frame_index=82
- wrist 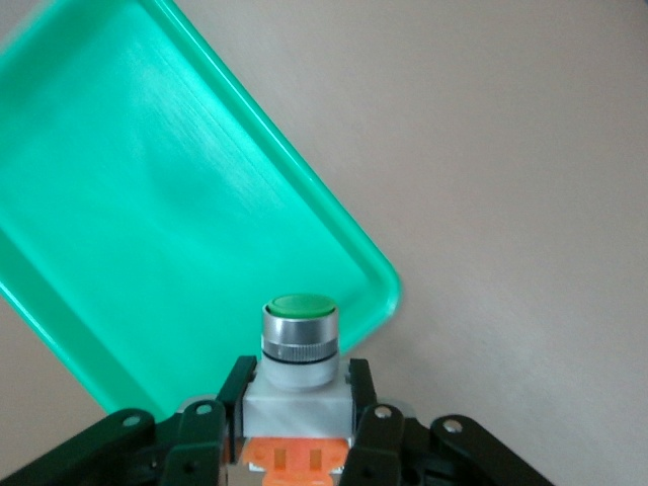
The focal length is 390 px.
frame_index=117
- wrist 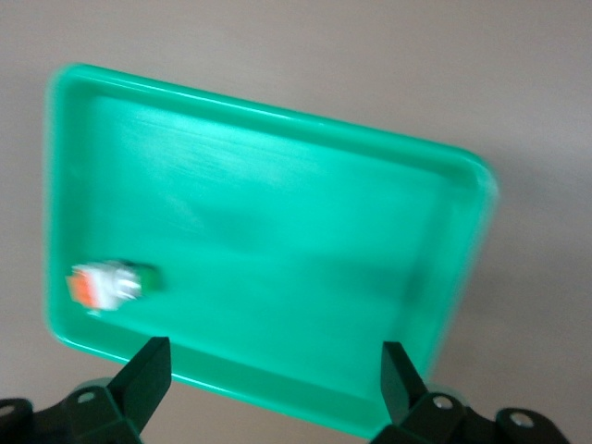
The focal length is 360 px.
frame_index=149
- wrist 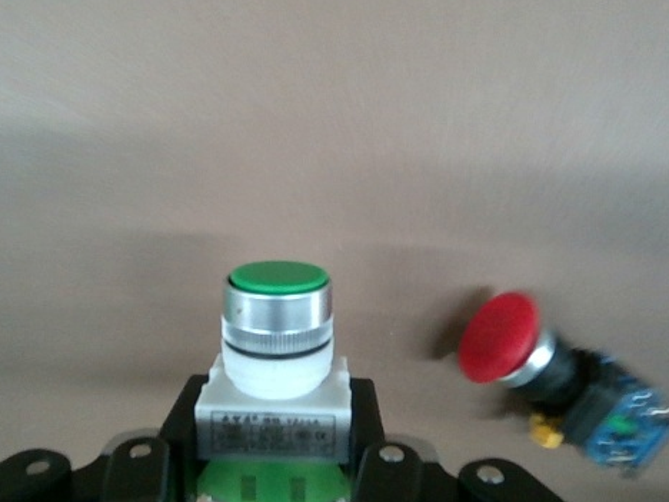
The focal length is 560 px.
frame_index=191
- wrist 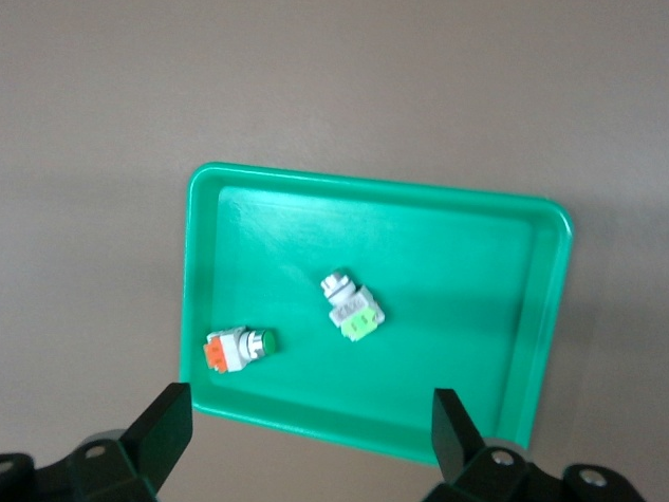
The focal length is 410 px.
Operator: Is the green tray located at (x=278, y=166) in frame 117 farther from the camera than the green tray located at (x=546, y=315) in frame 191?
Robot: no
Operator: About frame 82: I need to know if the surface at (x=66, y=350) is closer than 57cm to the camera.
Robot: yes
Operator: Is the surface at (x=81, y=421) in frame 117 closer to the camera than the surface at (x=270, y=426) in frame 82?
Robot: yes
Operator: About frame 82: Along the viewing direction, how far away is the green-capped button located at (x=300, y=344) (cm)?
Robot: 13.1cm
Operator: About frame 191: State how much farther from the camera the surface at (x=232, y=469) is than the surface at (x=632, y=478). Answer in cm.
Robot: 8.0cm
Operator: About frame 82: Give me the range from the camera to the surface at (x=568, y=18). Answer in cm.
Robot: 29.0cm
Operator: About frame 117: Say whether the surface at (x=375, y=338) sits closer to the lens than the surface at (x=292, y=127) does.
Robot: no
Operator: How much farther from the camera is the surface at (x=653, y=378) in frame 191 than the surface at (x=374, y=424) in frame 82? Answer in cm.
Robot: 24.0cm
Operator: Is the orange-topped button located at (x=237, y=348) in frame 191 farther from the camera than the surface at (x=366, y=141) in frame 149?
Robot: yes
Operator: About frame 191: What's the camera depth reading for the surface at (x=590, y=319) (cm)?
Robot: 35.3cm
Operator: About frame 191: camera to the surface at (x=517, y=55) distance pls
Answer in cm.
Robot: 33.4cm
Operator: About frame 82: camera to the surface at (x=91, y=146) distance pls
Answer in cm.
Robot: 31.4cm
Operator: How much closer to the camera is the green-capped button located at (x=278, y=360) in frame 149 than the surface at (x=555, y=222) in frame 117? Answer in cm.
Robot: 13.6cm
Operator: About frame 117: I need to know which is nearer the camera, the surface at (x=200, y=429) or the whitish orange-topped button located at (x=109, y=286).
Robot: the whitish orange-topped button located at (x=109, y=286)
